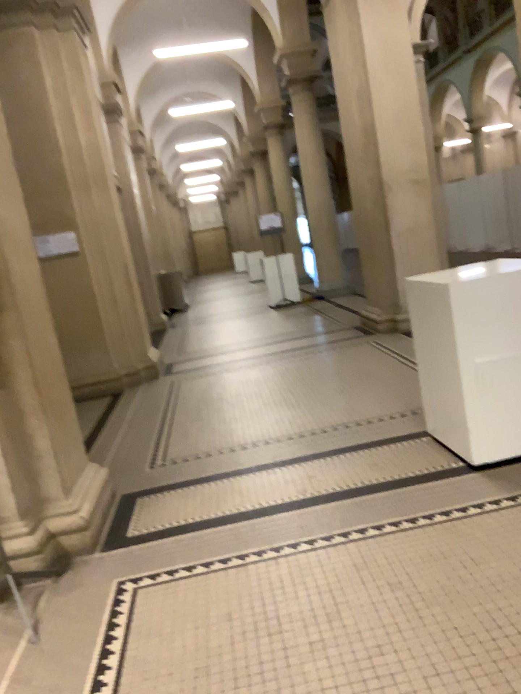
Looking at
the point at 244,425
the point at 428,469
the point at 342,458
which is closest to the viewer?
the point at 428,469

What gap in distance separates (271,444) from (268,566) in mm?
1485

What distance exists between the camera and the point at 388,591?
86.3 inches

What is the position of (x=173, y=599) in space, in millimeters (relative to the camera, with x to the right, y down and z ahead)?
(-359, 1039, 2387)

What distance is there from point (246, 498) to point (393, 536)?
929mm

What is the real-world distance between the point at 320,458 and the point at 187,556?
1148 millimetres

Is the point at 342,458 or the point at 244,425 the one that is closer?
the point at 342,458

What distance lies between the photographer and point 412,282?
10.3ft

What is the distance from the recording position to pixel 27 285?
9.73ft

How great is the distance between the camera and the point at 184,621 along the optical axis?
7.34ft

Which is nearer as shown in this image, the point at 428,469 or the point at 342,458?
the point at 428,469

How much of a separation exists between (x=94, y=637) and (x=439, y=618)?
1286mm

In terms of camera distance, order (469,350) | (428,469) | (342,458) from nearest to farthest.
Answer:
(469,350) < (428,469) < (342,458)

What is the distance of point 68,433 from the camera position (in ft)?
10.3

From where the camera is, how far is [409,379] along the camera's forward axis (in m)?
4.84

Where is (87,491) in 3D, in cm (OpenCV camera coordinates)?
(-94, 78, 313)

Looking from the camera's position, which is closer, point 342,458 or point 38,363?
point 38,363

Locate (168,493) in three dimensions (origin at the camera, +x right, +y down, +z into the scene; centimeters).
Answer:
(-55, 88, 346)

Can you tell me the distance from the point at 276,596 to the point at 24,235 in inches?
83.6

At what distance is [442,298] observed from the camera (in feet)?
9.94

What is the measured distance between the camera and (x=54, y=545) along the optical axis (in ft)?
9.23

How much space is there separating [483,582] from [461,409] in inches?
40.8

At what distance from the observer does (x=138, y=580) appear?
101 inches
